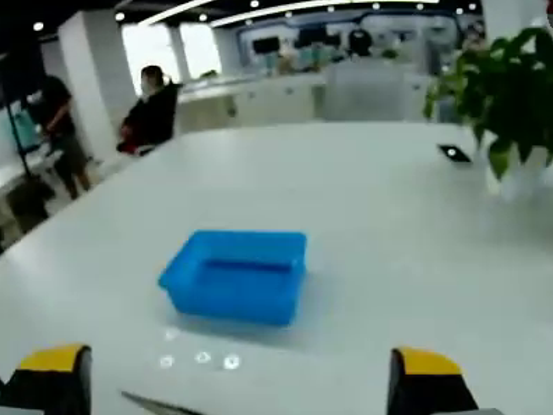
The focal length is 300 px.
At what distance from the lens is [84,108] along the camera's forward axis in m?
3.36

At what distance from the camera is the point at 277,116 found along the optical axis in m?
2.76

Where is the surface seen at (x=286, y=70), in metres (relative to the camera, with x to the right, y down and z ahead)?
(0.252, -2.546, 5.126)

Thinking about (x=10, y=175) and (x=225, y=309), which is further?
(x=10, y=175)

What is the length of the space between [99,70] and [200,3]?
7.682 ft

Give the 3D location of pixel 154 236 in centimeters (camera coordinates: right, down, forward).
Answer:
(-23.6, 5.8, 53.8)

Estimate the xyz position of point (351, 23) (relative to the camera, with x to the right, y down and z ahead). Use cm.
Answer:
(152.5, -344.6, 470.8)

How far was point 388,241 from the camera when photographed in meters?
0.44

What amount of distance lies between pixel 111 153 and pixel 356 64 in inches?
138.56

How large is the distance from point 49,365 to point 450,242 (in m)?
0.49

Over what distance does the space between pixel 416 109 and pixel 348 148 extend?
3.844 ft

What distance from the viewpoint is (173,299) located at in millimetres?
352

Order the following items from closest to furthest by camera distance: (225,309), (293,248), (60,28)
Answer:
1. (225,309)
2. (293,248)
3. (60,28)

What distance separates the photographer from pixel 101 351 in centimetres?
30.1

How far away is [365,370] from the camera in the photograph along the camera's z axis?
0.26 metres

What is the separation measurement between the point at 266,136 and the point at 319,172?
40.6cm

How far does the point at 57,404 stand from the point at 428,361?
0.406 ft

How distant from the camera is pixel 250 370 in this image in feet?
0.91

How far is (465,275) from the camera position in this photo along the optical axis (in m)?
0.34

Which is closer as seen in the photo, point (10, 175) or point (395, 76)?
point (395, 76)

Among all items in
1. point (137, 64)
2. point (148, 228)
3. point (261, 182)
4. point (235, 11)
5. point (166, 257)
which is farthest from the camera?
point (235, 11)

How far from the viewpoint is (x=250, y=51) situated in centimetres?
535.9

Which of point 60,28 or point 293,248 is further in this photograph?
point 60,28
